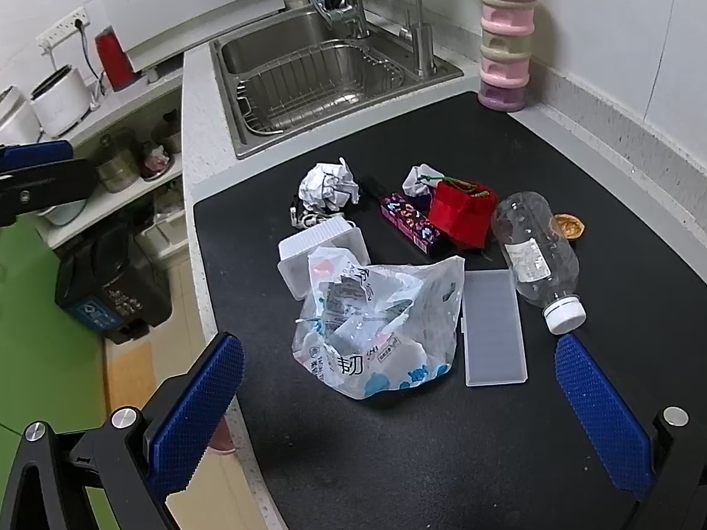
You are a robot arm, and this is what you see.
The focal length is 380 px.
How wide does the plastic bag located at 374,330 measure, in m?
0.131 metres.
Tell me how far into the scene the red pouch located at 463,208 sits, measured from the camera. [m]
0.331 metres.
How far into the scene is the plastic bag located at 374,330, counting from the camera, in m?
0.280 metres.
